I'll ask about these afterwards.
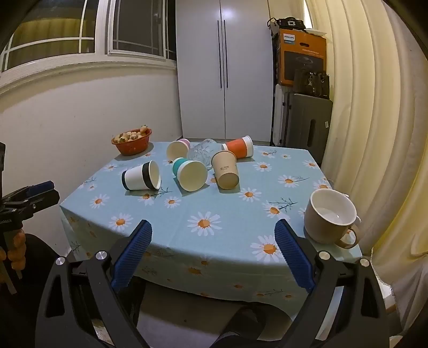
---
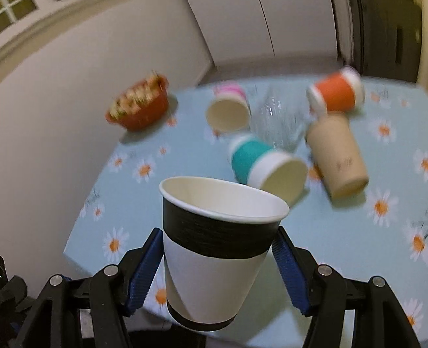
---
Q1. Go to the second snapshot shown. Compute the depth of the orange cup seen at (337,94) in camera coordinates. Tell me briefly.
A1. Roughly 10.1 inches.

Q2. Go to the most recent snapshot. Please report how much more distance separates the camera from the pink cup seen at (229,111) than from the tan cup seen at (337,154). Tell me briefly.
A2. Roughly 5.0 inches farther from the camera.

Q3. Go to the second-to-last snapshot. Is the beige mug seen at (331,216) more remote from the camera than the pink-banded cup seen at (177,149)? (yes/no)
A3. No.

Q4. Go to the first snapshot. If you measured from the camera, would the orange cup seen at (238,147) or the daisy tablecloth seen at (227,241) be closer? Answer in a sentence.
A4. I'd say the daisy tablecloth.

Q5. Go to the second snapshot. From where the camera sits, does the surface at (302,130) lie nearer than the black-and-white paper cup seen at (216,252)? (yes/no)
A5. No.

